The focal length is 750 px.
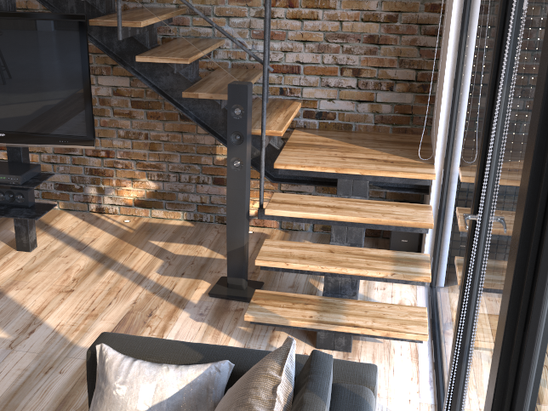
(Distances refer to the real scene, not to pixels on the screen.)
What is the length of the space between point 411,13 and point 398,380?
7.71ft

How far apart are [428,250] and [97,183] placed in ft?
7.99

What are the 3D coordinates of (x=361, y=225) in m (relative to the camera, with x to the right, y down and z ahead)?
(0.47, 0.11, 4.08)

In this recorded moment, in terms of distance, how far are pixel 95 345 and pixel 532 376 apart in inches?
57.7

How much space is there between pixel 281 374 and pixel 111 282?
241 centimetres

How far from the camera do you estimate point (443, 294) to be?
372 cm

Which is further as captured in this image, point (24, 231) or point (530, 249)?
point (24, 231)

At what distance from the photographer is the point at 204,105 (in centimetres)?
465

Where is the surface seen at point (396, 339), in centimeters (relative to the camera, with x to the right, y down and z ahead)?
(60, 65, 368)

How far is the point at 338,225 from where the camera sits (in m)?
4.10

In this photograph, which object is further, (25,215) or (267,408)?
(25,215)

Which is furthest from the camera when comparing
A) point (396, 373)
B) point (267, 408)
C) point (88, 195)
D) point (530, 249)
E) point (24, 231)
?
point (88, 195)

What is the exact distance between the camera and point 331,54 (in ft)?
16.1

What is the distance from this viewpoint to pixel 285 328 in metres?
3.96

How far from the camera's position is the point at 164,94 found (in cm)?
463

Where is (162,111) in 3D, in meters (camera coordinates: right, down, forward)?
(-0.77, -0.65, 5.19)

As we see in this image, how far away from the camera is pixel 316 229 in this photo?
17.4 ft

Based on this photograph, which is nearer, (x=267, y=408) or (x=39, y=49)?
(x=267, y=408)

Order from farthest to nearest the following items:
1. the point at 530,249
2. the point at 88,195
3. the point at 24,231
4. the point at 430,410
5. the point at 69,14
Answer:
the point at 88,195 > the point at 24,231 > the point at 69,14 > the point at 430,410 > the point at 530,249

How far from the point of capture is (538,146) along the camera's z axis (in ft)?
5.17

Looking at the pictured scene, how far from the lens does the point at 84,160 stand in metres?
5.41

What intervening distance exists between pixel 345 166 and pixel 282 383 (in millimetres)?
2177

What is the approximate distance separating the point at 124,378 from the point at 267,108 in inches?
104
